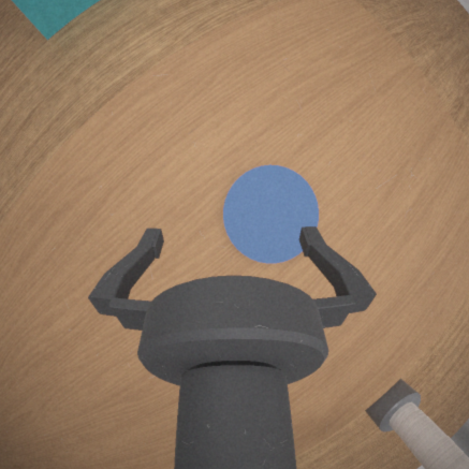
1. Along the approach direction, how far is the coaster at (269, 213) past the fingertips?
about 6.7 cm
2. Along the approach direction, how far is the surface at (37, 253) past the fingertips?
about 3.0 cm
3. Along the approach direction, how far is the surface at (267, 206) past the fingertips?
about 7.0 cm
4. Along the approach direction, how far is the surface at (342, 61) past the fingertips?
about 18.9 cm
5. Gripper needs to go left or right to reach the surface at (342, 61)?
right
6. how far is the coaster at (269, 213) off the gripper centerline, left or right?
right 3.8 cm
